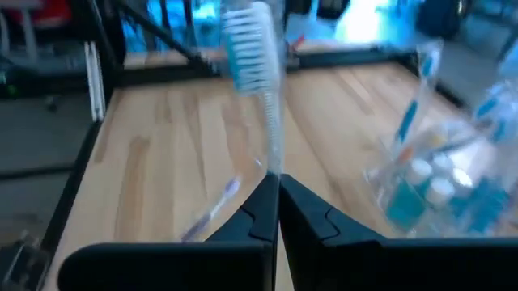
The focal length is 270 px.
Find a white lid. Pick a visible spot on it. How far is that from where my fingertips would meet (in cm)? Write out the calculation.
Where the fingertips would meet: at (283, 188), depth ≈ 10.9 cm
White lid: at (441, 191), depth ≈ 27.3 cm
Ahead = object depth - fingertip depth = 27.3 - 10.9 = 16.4 cm
Right of the fingertips ≈ 18.2 cm
Down from the fingertips ≈ 3.2 cm
Straight-line distance = √(ahead² + right² + down²) = √(16.4² + 18.2² + 3.2²) = 24.7 cm
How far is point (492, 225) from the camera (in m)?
0.260
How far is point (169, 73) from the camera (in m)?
0.610
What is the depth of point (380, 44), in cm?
73.3
